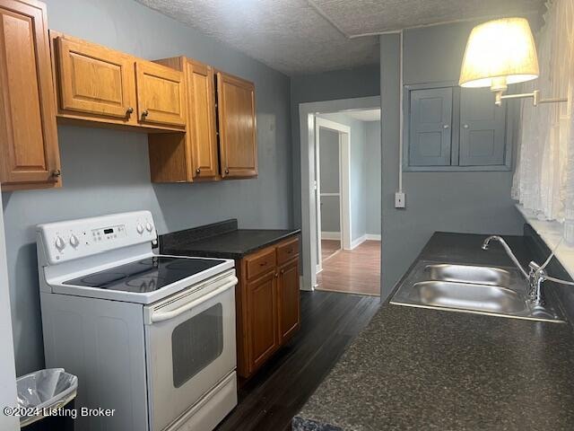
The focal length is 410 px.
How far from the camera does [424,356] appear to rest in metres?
1.03

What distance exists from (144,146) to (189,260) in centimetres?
75

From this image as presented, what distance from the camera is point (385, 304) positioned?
1438 mm

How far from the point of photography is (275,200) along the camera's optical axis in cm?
421

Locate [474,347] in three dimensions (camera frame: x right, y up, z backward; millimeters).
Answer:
(490, -345, -1080)

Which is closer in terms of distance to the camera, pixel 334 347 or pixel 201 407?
pixel 201 407

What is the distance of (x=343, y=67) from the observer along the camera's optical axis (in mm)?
4043

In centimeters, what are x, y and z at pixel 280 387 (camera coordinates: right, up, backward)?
(-4, -109, -263)

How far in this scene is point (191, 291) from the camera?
1949 mm

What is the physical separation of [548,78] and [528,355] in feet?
4.58

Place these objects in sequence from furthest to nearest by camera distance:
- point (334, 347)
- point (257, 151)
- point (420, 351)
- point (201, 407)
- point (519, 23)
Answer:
point (257, 151) > point (334, 347) > point (201, 407) > point (519, 23) > point (420, 351)

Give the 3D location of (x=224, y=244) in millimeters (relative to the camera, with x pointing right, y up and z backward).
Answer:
(-412, -193, -2740)

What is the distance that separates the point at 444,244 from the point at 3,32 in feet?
7.73

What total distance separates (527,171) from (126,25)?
232cm

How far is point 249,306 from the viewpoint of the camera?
8.48 feet

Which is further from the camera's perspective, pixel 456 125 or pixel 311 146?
pixel 311 146

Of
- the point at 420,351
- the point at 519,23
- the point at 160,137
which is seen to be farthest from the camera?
the point at 160,137

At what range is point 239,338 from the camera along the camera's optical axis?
2.54 metres

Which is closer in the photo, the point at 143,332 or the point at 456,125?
the point at 143,332

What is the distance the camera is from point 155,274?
6.75 feet

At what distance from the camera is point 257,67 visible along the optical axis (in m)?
3.77

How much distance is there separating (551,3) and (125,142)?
7.65 ft

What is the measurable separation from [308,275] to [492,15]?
2.96 metres
